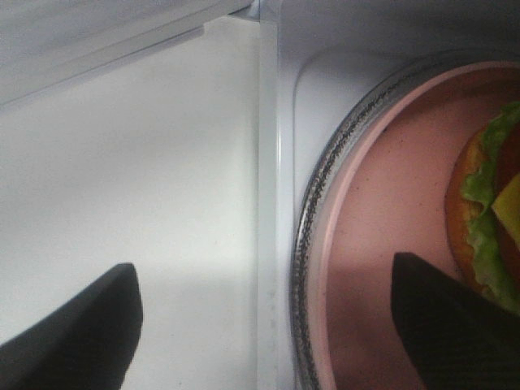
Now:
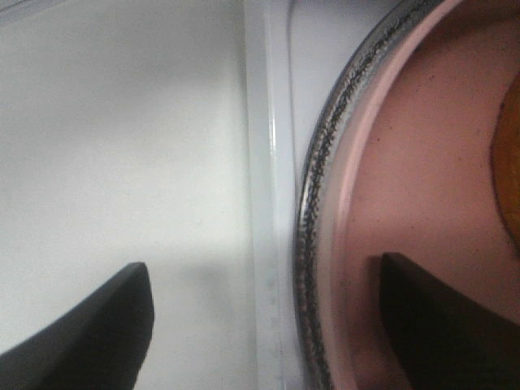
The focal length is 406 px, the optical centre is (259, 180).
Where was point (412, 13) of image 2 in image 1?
[388, 91]
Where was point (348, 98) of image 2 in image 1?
[336, 155]
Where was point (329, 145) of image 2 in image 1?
[321, 190]
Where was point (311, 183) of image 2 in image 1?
[306, 218]
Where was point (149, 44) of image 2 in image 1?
[182, 98]
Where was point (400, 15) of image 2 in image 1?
[378, 93]
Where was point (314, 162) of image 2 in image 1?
[308, 203]
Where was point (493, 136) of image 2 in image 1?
[447, 188]
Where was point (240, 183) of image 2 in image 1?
[247, 212]
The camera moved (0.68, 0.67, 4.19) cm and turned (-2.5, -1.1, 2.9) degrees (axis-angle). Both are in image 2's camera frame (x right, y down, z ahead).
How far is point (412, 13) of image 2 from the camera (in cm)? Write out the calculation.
Match in image 1: (388, 91)
Lens distortion: small
Without the rotation = (388, 91) rotated by (2.5, 1.1, -2.9) degrees = (393, 65)
Shift in y = 65 - 13 = 52 px
Pixels from centre = 65 - 180 = -115 px
Depth = (focal length * move down - pixels from centre * move ahead) / shift = (406 * 0.67 - (-115) * 4.19) / 52 = (272.02 - (-481.85)) / 52 = 753.87 / 52 = 14.5 cm
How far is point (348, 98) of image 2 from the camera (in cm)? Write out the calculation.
Match in image 1: (336, 155)
Lens distortion: small
Without the rotation = (336, 155) rotated by (2.5, 1.1, -2.9) degrees = (343, 133)
Shift in y = 133 - 98 = 35 px
Pixels from centre = 133 - 180 = -47 px
Depth = (focal length * move down - pixels from centre * move ahead) / shift = (406 * 0.67 - (-47) * 4.19) / 35 = (272.02 - (-196.93)) / 35 = 468.95 / 35 = 13.4 cm
